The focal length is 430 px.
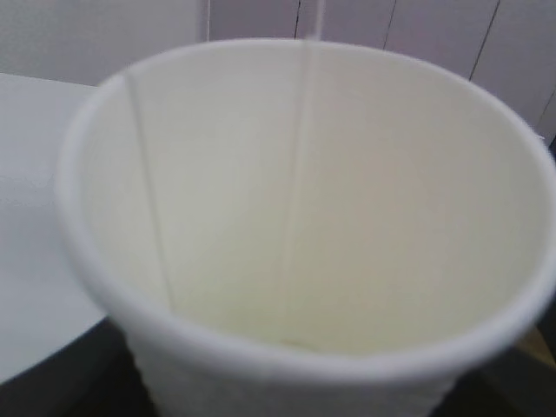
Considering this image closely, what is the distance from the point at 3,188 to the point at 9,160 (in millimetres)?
45

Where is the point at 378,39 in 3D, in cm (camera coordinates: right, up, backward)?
(37.6, 58.1, -161.2)

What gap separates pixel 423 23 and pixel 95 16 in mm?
1162

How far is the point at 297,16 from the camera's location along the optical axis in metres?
1.542

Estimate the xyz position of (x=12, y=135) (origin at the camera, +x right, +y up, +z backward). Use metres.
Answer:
(-0.256, 0.056, -0.416)

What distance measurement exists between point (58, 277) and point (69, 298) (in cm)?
2.1

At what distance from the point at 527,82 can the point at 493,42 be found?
0.199 meters

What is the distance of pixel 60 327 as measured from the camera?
0.247 meters

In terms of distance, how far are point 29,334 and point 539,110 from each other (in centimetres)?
180.1

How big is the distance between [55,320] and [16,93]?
1.151 ft

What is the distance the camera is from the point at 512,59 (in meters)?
1.538

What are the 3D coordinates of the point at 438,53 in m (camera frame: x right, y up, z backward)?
(0.593, 0.522, -1.594)

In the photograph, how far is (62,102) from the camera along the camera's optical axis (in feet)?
1.612

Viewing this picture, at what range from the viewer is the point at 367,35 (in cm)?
160.9

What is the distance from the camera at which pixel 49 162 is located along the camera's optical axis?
38.5 cm

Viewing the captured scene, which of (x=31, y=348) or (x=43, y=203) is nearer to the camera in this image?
(x=31, y=348)

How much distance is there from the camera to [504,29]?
4.913 feet

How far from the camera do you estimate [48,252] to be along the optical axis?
0.295 meters

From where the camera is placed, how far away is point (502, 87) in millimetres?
1598
